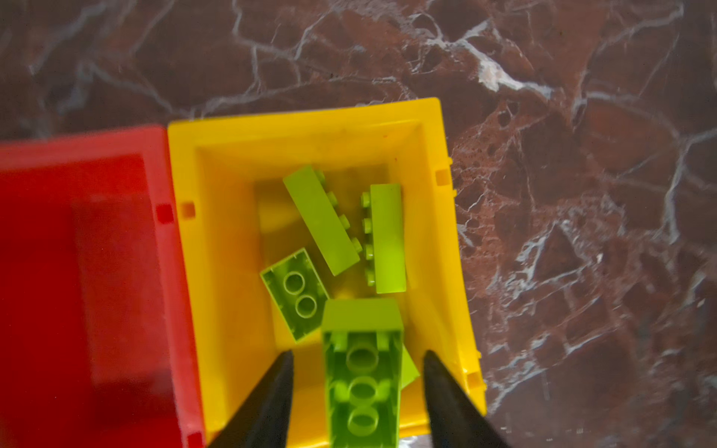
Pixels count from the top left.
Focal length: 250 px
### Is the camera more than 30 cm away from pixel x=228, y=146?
No

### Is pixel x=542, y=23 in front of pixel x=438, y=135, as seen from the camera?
No

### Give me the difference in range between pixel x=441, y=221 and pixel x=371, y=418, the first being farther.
2.1 cm

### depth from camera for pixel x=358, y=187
18.7 cm

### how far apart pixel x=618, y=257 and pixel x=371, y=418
24.4 cm

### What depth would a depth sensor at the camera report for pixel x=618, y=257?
20.9 cm

